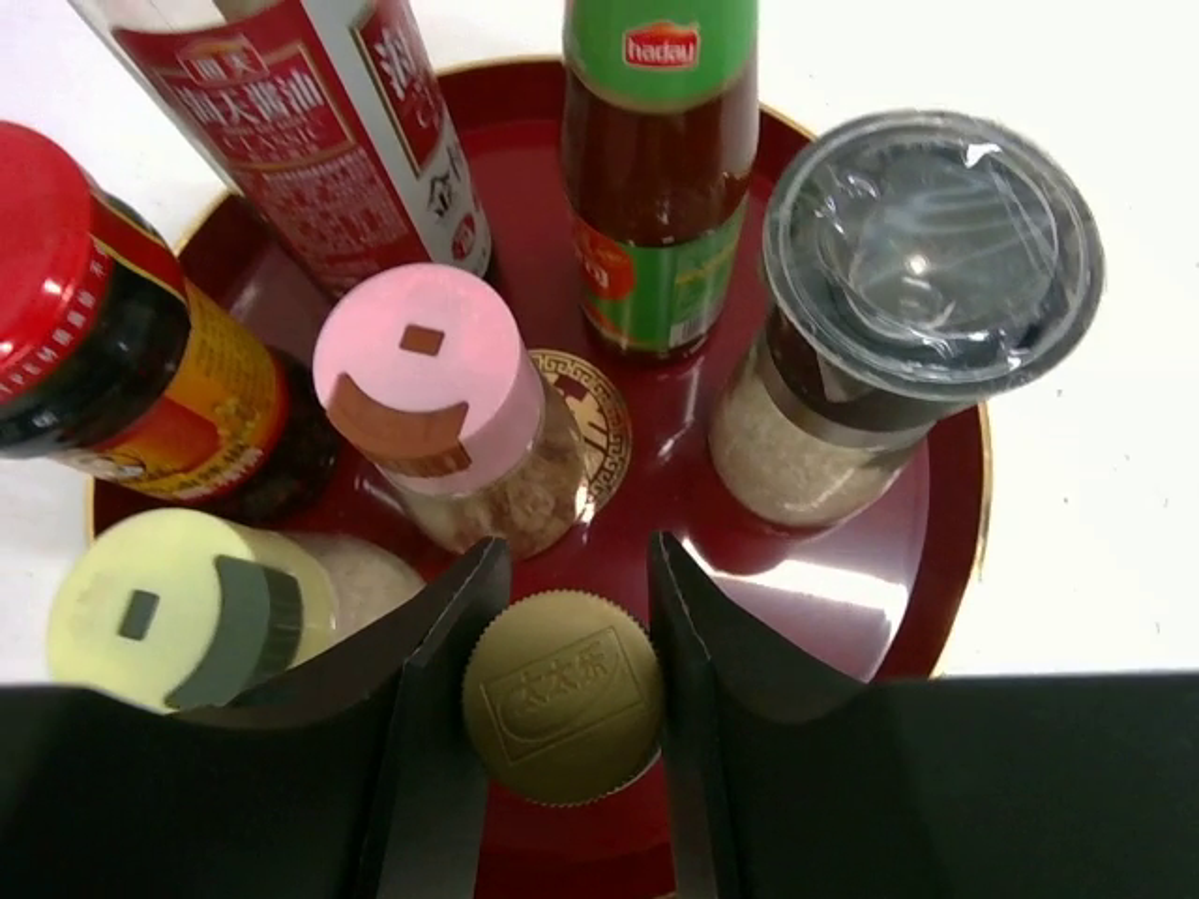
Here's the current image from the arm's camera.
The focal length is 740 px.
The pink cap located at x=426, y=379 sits 16 centimeters from the camera.
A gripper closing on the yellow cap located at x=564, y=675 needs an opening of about 3 centimeters.
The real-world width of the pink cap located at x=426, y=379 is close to 4 centimeters.
